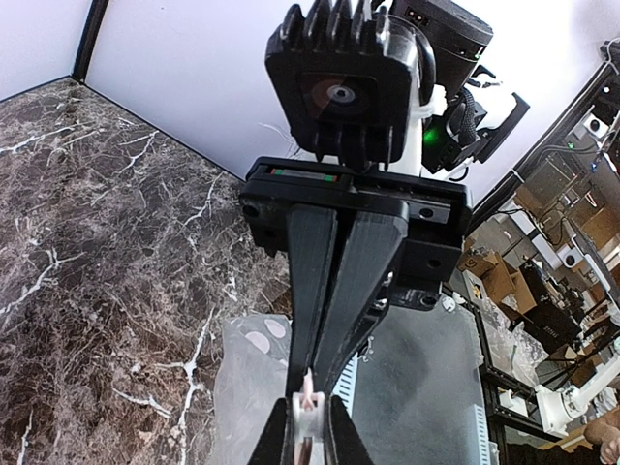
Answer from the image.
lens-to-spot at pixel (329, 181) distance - 14 cm
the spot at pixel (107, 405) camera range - 28 cm
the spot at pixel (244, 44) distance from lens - 59 cm
